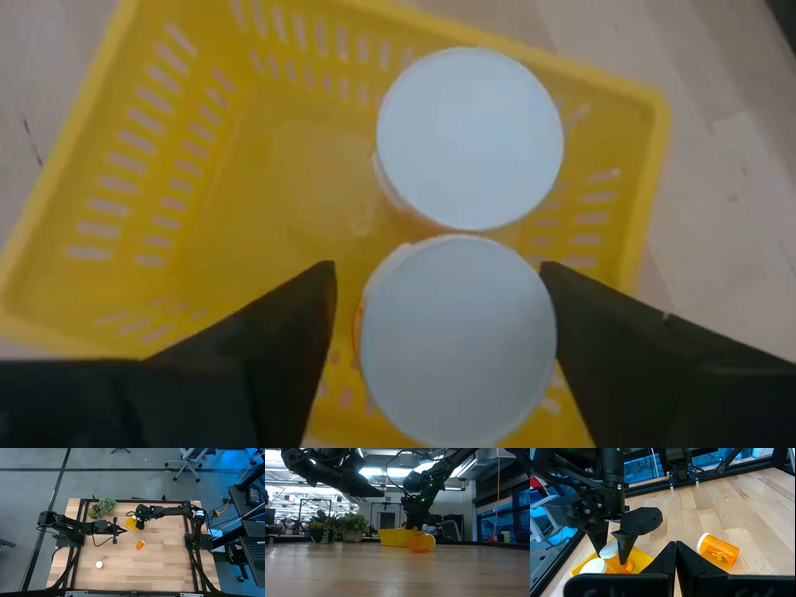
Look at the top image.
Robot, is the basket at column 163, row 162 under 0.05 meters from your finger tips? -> no
